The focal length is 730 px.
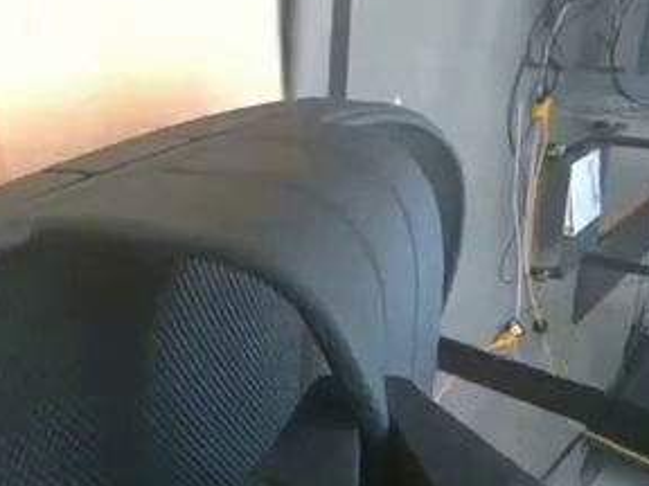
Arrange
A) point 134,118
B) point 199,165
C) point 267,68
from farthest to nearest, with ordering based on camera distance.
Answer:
1. point 267,68
2. point 134,118
3. point 199,165

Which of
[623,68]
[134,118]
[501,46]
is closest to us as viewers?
[134,118]

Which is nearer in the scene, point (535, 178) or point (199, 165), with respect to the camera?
point (199, 165)

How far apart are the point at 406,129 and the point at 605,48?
3006 millimetres

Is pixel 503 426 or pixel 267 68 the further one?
pixel 503 426

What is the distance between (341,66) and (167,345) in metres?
1.660

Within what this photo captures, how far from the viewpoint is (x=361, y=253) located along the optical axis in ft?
0.347

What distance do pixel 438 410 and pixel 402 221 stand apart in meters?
0.049

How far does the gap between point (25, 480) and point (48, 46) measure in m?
0.083

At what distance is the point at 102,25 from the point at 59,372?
0.076 metres

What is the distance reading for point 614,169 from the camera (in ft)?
10.498

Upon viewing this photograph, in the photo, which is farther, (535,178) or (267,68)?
(535,178)

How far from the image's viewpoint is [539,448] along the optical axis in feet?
12.008

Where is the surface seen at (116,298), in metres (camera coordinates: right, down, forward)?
(-0.036, 0.009, 0.125)

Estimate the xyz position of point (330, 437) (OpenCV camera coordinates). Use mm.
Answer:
(1, 22, 81)

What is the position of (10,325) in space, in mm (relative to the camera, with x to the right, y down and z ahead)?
(-51, 13, 115)

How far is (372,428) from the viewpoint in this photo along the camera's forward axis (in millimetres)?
87

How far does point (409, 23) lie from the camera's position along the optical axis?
6.367ft

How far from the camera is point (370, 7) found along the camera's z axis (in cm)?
178.3

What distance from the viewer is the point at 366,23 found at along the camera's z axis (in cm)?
178.8

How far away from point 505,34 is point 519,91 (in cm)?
24.8

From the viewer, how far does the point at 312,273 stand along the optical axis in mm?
88

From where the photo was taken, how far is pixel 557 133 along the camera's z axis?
9.335 feet
